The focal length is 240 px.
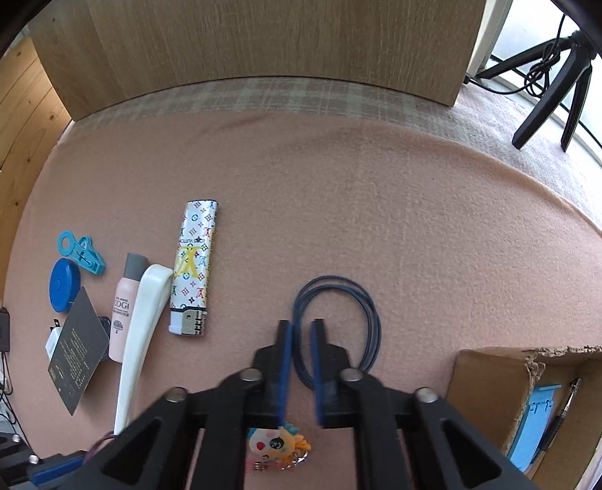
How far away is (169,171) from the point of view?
0.17 meters

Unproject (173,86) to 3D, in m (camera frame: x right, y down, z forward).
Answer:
(-0.144, -0.185, 0.208)

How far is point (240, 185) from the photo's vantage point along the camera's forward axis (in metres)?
0.15

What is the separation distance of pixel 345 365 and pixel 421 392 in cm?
3.2

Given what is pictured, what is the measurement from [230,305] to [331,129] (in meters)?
0.14

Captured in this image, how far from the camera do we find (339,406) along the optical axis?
6.4 centimetres

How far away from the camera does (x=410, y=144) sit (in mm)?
152

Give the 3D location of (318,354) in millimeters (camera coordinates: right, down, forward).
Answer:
(7, 44, 91)

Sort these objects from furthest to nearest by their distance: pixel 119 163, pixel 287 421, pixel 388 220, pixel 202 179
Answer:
pixel 119 163, pixel 202 179, pixel 388 220, pixel 287 421

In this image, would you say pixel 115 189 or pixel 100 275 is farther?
pixel 115 189

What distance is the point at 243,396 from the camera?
0.211ft

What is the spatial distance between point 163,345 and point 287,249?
99 mm

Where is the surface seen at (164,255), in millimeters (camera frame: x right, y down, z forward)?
(-91, 5, 143)

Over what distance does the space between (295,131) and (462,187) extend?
125 millimetres

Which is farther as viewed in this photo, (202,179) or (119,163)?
(119,163)

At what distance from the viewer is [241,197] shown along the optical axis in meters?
0.15

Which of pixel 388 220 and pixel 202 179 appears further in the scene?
pixel 202 179

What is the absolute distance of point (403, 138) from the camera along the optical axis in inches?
6.05

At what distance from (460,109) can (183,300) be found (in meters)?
0.28

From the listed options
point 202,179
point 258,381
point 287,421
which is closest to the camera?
point 258,381

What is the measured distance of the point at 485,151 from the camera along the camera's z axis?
0.16m

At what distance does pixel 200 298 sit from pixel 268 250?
47 millimetres

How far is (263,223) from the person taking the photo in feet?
0.47
